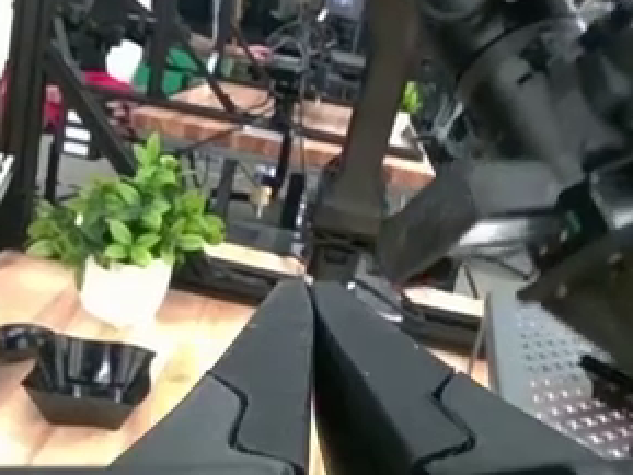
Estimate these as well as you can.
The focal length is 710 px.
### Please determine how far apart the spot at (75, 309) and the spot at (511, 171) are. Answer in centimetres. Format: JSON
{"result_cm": 55.1}

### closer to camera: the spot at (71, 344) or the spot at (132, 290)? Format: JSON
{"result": "spot at (71, 344)"}

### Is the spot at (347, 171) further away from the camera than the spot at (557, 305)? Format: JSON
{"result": true}

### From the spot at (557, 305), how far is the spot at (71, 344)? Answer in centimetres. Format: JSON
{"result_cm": 40.4}

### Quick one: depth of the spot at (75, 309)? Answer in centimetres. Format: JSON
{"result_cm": 67.7}

